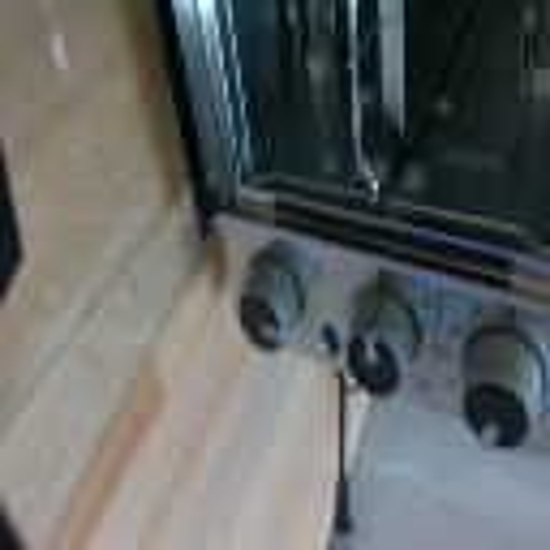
The camera sees the wooden table near (131,431) at a depth of 295 mm.
In this image, the depth of the thin dark rod near (345,509) is roughly 678 mm.
The distance from the wooden table near (131,431) to the thin dark rod near (345,509) is 448 mm.
The estimated distance from the surface at (208,285) to the surface at (66,247) is 118 mm.
The depth of the surface at (143,247) is 283 mm.
The z-distance from the camera to the surface at (32,290) is 225 mm.
